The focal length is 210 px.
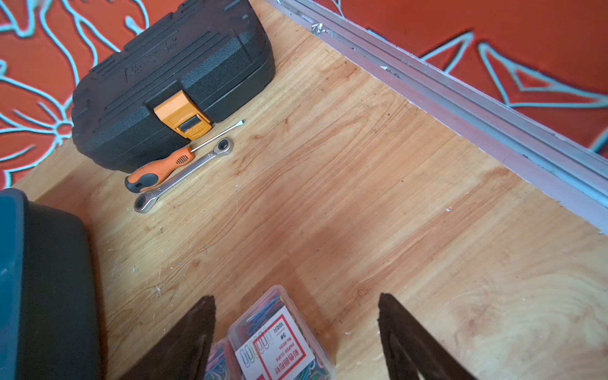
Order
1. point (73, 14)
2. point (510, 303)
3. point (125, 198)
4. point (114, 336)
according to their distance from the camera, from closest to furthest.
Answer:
point (510, 303) → point (114, 336) → point (125, 198) → point (73, 14)

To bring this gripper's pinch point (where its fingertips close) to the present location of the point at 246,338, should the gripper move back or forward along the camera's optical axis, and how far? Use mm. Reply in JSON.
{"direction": "forward", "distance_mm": 61}

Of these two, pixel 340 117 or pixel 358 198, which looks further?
pixel 340 117

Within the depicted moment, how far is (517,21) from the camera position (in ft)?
0.602

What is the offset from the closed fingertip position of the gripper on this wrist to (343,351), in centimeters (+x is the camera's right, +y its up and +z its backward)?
(3.3, -6.3, -6.0)

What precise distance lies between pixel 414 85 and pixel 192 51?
0.874 ft

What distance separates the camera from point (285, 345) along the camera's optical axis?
0.474 ft

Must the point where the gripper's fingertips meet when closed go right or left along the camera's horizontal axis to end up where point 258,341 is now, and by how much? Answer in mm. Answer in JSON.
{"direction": "left", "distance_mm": 28}

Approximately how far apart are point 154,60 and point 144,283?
0.752 feet

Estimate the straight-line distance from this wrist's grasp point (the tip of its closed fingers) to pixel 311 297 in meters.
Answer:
0.087

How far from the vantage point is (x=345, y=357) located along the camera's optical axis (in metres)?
0.154

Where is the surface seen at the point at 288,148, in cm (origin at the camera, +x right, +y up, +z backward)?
(-1.0, 3.7, -23.2)

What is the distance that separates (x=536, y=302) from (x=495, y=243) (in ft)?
0.122

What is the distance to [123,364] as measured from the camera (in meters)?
0.199

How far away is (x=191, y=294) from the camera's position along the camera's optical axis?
20.5cm

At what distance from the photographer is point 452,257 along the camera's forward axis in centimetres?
15.7

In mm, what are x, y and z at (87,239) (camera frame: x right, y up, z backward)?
(-255, -62, -258)

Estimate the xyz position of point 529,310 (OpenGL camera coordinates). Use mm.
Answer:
(149, -75, -136)

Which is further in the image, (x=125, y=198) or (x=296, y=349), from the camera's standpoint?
(x=125, y=198)

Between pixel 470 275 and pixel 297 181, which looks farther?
pixel 297 181

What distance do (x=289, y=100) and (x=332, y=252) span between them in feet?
0.558

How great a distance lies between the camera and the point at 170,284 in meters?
0.215

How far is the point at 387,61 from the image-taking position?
298 millimetres

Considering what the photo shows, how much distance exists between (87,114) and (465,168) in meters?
0.393

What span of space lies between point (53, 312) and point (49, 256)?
0.054 meters

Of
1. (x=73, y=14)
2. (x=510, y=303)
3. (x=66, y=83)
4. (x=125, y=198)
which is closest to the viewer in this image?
(x=510, y=303)

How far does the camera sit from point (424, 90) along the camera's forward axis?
25.7 cm
